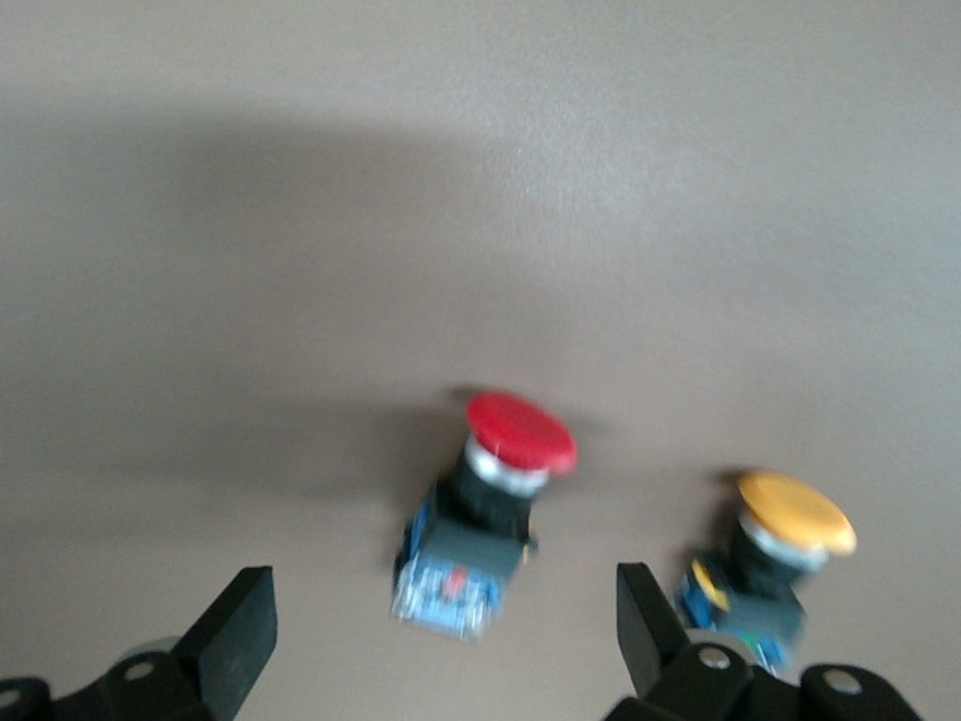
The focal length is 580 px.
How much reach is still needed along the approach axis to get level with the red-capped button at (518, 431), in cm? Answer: 2.1 cm
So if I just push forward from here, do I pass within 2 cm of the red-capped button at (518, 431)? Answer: No
